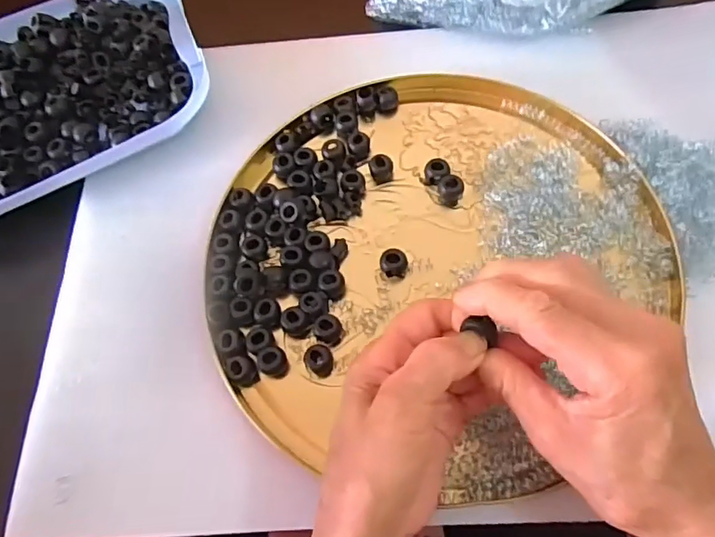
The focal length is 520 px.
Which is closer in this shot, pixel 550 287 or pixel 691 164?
pixel 550 287

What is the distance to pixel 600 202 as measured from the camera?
346 millimetres

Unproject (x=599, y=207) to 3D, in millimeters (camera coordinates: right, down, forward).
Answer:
(160, -40, 344)

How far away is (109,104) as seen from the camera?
394mm

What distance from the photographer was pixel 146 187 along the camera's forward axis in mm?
393

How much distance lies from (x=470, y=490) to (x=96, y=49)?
41.8cm

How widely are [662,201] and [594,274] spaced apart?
14.9 cm

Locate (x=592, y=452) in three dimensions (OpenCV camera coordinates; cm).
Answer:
(9.4, 7.4, 21.0)

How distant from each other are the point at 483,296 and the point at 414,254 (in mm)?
113

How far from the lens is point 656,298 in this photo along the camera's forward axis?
319 mm

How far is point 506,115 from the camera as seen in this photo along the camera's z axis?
38.9cm

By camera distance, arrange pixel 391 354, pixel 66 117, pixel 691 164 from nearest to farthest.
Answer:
pixel 391 354 → pixel 691 164 → pixel 66 117

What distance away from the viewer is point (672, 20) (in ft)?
1.349

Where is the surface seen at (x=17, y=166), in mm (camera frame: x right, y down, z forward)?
(-243, -73, 374)

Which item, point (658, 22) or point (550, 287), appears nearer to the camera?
point (550, 287)

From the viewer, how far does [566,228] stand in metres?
0.342

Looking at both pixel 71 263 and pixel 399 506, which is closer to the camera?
pixel 399 506

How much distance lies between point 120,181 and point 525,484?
1.129ft

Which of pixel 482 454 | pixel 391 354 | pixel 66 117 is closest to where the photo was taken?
pixel 391 354

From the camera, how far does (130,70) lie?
40.3 centimetres

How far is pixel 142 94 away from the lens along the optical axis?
1.313 feet

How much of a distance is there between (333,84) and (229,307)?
0.218 meters

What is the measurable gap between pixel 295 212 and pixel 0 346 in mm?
321
